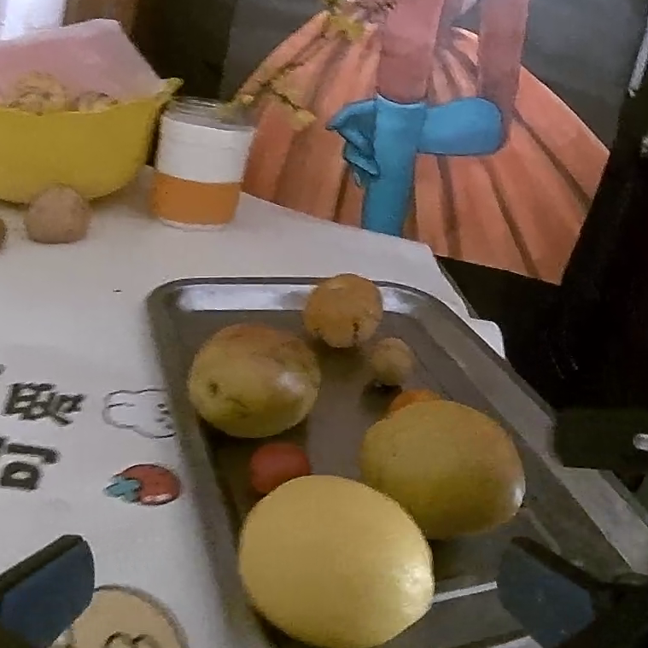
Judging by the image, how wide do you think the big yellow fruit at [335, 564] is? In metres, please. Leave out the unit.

0.063

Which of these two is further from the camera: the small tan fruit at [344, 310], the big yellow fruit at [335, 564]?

small tan fruit

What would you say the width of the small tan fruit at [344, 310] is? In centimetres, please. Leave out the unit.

4.4

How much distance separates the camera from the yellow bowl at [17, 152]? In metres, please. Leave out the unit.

0.439

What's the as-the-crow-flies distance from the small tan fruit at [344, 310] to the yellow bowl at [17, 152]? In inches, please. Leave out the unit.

11.5

